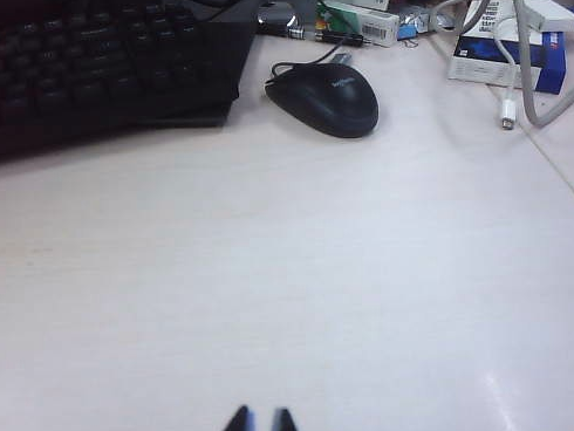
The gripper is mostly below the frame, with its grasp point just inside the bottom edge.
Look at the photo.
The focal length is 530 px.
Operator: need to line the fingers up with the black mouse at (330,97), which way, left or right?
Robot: right
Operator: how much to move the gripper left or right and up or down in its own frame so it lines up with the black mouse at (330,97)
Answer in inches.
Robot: 0.7 in right, then 1.8 in down
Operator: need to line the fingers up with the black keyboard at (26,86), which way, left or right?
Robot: left
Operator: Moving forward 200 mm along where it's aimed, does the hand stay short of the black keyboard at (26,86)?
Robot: yes
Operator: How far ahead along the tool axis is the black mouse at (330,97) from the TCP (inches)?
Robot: approximately 12.9 in
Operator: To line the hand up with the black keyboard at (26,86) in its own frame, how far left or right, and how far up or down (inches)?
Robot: 7.9 in left, then 1.3 in down
